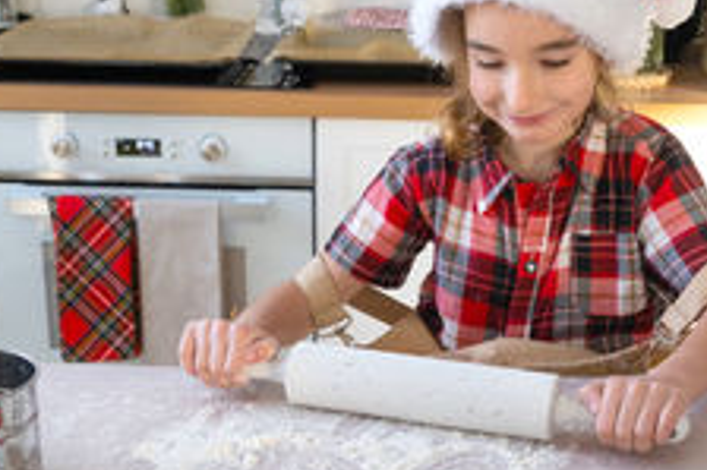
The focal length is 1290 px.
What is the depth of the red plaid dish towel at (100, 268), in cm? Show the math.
Edges: (92, 195), (100, 362)
Actual size ≈ 29.0 cm
Size in the image = √((100 - 92)² + (362 - 195)²) = 167 px
Distance from the camera = focal length × actual size / size in the image = 1290 × 29.0 / 167 = 224.0 cm
